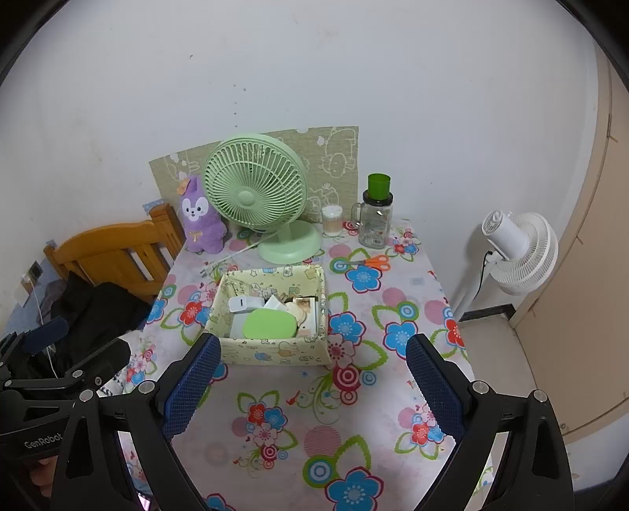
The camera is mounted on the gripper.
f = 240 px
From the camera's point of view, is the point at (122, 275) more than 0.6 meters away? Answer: yes
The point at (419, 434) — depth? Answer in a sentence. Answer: In this image, the depth of the point at (419, 434) is roughly 0.293 meters.
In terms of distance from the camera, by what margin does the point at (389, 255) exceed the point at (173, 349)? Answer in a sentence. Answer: The depth gap between the point at (173, 349) and the farther point at (389, 255) is 0.150 meters.
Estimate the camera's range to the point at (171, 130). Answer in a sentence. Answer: The point at (171, 130) has a depth from the camera of 0.492 meters.
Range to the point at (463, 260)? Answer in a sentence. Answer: The depth of the point at (463, 260) is 0.847 meters.
